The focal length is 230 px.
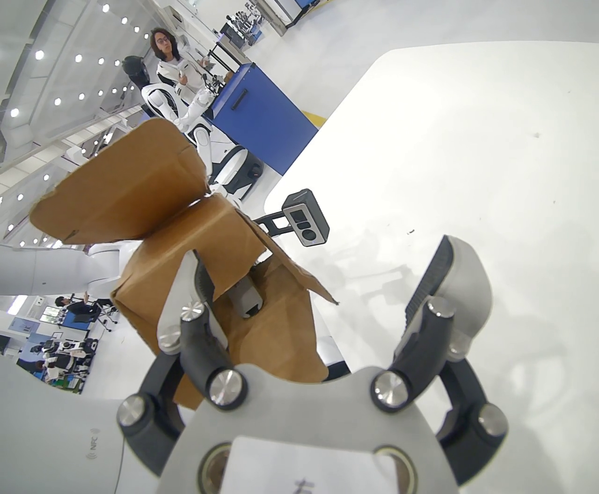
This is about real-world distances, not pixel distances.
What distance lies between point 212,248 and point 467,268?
12.0 cm

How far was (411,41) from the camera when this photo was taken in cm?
179.7

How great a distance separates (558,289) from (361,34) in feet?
11.031

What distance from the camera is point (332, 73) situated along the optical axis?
8.496ft

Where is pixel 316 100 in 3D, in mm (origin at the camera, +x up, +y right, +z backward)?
(1560, 92, -2556)

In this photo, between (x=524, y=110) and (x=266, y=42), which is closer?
(x=524, y=110)

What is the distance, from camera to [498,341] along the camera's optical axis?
233mm

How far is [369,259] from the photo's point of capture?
14.97 inches

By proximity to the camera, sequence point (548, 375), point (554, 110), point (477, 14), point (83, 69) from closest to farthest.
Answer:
point (548, 375) → point (554, 110) → point (477, 14) → point (83, 69)

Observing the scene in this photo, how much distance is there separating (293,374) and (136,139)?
157mm

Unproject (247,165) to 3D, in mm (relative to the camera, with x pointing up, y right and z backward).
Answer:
(863, -735, -2714)

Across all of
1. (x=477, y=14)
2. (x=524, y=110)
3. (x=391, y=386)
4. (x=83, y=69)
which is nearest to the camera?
(x=391, y=386)

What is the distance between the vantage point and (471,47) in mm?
431

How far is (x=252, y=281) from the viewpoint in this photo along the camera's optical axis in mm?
182

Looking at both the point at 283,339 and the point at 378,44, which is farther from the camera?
the point at 378,44

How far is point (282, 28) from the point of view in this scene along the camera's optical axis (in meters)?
5.141

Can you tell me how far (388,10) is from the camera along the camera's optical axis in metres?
2.371

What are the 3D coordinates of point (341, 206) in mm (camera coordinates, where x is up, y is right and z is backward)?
(65, 73, -481)

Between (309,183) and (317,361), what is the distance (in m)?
0.504

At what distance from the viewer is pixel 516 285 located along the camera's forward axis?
242 mm

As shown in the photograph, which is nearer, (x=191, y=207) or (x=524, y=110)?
(x=191, y=207)

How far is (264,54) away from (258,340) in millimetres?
6788

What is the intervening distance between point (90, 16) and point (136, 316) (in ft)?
23.431
